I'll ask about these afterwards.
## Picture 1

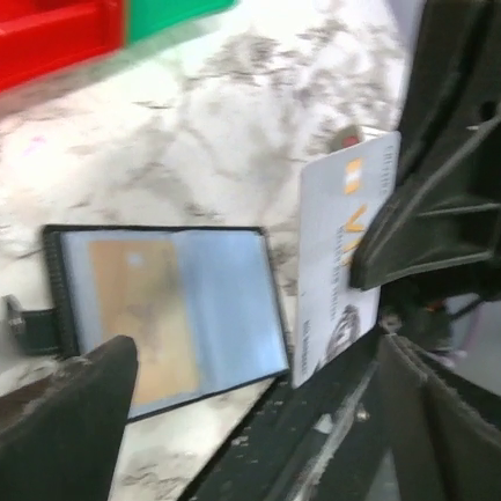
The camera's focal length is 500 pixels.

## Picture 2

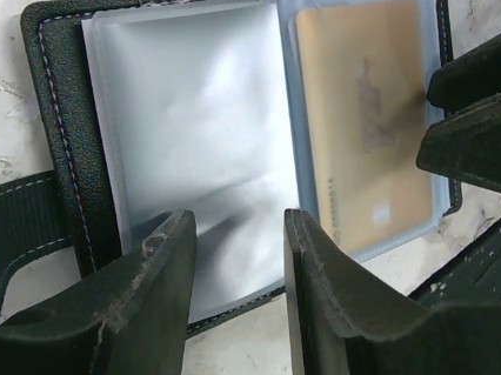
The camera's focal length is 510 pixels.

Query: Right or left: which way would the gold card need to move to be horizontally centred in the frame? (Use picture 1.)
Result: Right
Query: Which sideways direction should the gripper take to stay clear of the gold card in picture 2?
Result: Left
